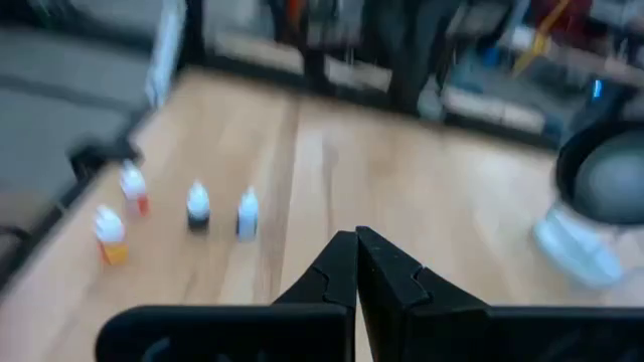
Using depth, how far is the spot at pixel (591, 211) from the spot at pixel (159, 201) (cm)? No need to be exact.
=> 43 centimetres
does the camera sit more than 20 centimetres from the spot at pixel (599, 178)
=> Yep
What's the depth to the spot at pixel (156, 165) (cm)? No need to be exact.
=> 35 centimetres
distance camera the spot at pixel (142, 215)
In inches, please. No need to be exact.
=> 12 inches
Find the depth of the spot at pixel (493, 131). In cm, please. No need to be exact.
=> 62 centimetres
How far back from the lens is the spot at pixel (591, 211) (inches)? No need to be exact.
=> 13 inches
